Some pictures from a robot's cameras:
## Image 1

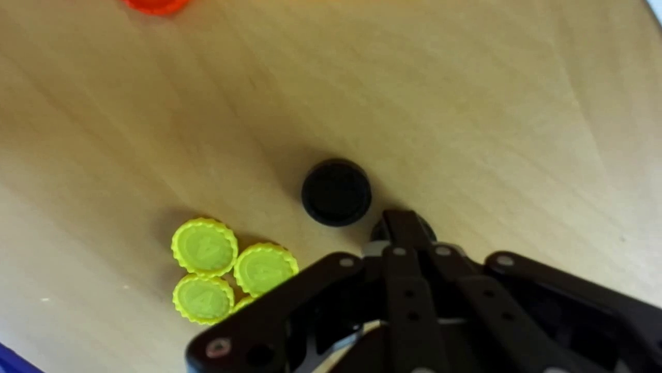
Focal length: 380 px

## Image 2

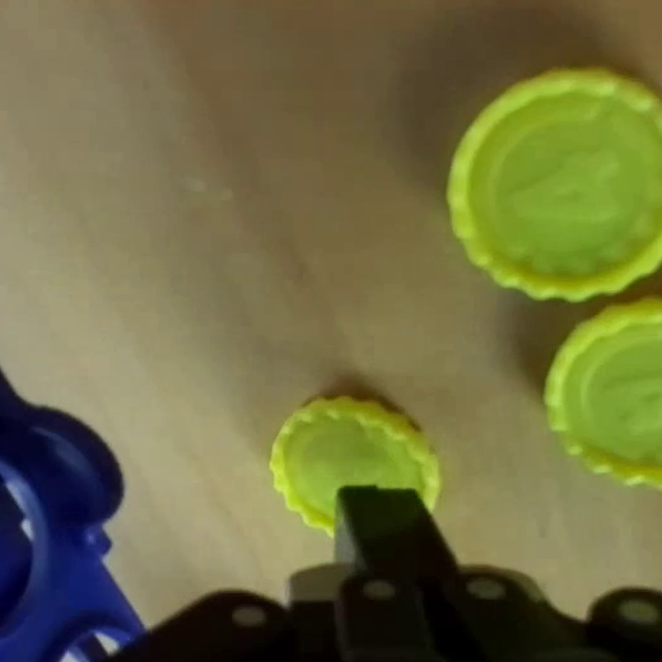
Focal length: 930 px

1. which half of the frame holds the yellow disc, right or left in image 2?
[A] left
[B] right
B
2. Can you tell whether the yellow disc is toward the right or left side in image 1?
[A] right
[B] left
B
